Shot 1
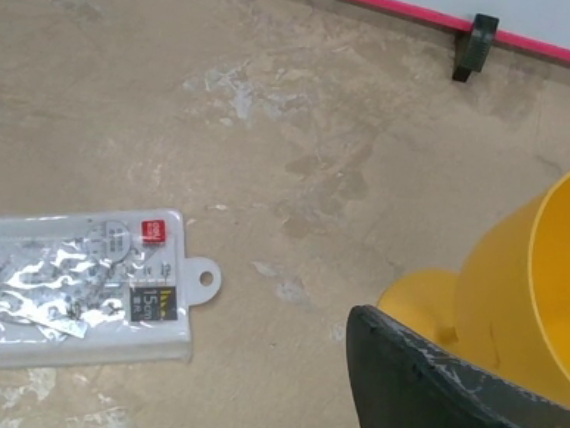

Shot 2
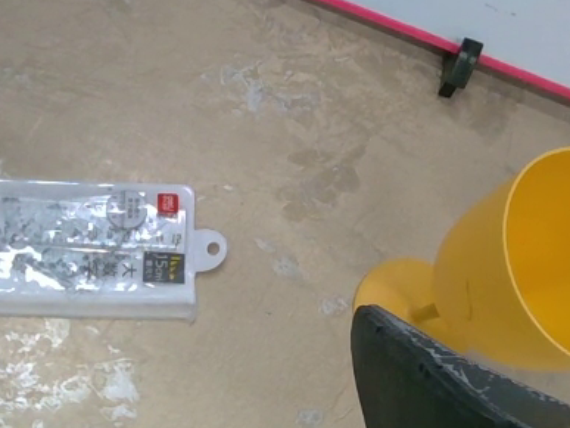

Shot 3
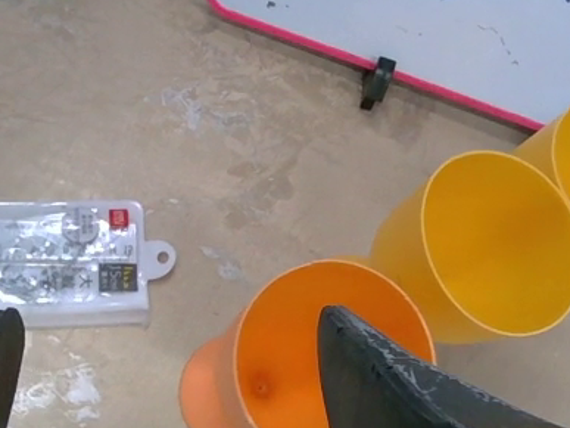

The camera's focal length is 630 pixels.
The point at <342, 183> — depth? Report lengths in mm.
approx. 473 mm
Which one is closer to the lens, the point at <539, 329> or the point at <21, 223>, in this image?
the point at <539, 329>
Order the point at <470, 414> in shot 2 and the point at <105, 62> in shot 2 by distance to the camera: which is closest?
the point at <470, 414> in shot 2
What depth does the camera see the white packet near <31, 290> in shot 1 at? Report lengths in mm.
approx. 324 mm
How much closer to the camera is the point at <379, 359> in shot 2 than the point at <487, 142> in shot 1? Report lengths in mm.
269 mm
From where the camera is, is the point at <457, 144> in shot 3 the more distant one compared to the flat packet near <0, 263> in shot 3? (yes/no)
yes
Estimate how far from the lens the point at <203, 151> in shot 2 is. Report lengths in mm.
approx. 403 mm
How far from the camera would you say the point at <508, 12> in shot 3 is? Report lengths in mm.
approx. 466 mm
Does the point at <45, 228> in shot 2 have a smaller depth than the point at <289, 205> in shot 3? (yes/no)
yes
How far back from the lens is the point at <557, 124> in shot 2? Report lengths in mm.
approx. 475 mm
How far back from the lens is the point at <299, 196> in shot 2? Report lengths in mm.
approx. 409 mm
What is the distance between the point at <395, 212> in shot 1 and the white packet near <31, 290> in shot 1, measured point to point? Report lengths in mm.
approx. 209 mm
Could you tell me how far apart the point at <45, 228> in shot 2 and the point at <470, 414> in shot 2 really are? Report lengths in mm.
approx. 317 mm
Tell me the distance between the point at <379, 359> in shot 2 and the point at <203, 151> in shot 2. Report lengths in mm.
approx. 290 mm
